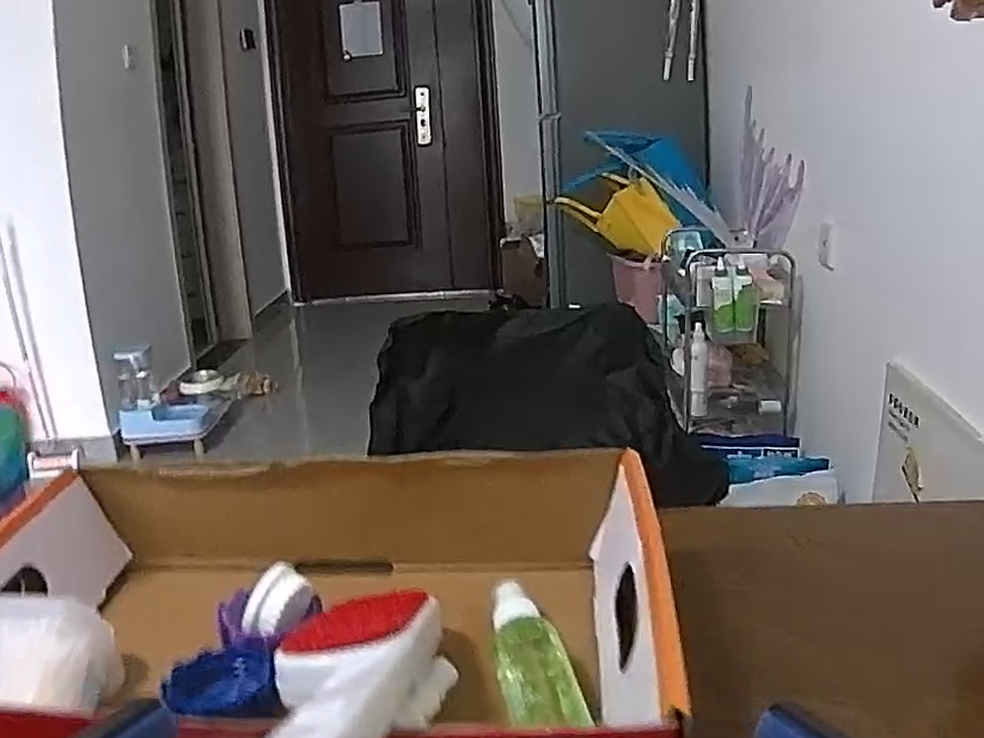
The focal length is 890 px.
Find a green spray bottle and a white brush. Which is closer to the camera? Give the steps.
Green spray bottle: at (532, 665), depth ≈ 36.9 cm
White brush: at (261, 599), depth ≈ 41.2 cm
Depths: 36.9 < 41.2
Closer: green spray bottle
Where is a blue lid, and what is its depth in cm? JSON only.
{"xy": [219, 683], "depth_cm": 38.2}
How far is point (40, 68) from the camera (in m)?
2.248
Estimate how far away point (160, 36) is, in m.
3.191
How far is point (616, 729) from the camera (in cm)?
26.5
